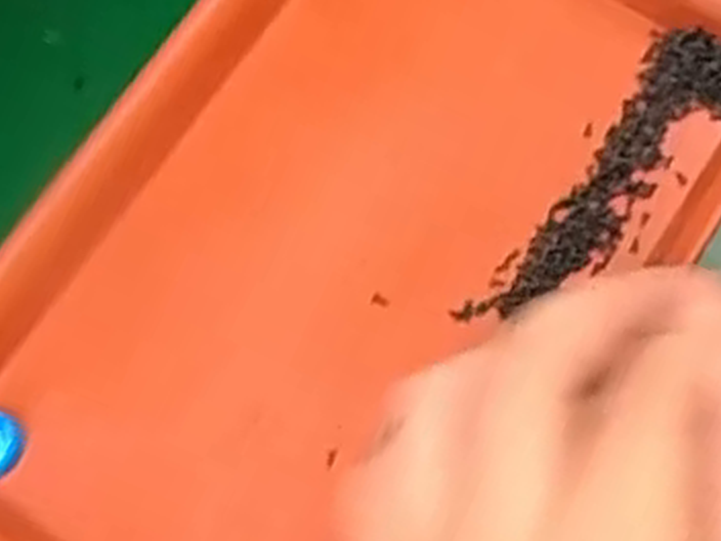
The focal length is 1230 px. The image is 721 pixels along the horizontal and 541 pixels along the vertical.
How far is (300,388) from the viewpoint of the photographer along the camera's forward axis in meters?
0.34

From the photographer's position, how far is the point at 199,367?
34.5 centimetres

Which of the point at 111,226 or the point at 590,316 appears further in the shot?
the point at 111,226

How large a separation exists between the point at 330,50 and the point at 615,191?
0.09 meters

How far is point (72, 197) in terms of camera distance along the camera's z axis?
0.34 meters

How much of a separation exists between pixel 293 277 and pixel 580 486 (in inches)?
5.59

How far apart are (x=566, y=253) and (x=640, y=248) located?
0.02 m

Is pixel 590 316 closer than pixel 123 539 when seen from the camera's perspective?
Yes

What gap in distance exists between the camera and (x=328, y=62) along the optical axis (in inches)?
14.11

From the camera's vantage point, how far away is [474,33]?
362mm

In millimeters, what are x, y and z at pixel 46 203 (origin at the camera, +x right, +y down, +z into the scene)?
(-83, -18, 345)

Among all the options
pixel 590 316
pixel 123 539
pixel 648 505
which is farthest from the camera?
pixel 123 539

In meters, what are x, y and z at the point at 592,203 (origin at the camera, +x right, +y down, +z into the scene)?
(0.066, -0.019, 0.343)

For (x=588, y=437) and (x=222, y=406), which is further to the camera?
(x=222, y=406)

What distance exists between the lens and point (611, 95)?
1.151 feet

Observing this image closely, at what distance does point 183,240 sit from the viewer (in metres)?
0.35

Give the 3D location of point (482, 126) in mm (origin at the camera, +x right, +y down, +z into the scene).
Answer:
(35, -42, 354)

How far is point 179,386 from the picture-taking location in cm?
34.3

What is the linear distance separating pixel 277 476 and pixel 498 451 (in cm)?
11.4

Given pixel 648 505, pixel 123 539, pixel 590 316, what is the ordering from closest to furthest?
pixel 648 505
pixel 590 316
pixel 123 539

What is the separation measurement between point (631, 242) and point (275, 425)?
11.0 cm

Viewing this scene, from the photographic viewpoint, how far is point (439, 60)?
0.36 meters

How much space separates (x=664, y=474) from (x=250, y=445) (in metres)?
0.14
